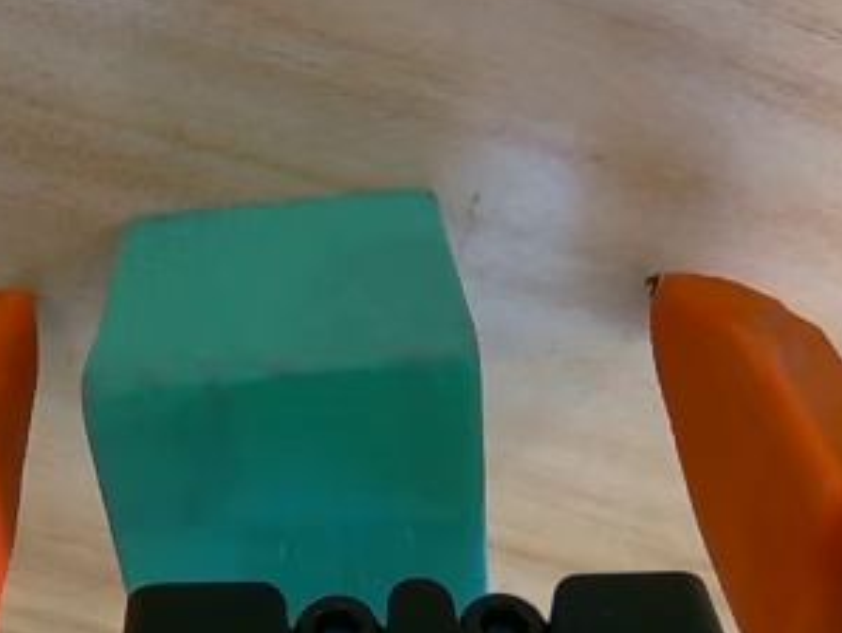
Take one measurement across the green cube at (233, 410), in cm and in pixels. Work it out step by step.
Physical span ≈ 4.0 cm
Edge pixels: (85, 421), (483, 393)
Span in pixels = √((483 - 85)² + (421 - 393)²) = 399 px
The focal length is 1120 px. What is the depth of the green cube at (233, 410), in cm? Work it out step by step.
Distance from the camera = focal length · physical span / span in pixels = 1120 · 4.0 / 399 = 11.2 cm
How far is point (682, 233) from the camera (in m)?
0.149
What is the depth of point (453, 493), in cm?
11.4
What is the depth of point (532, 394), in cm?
16.1
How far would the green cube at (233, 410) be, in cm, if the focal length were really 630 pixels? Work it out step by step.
Distance from the camera = focal length · physical span / span in pixels = 630 · 4.0 / 399 = 6.3 cm
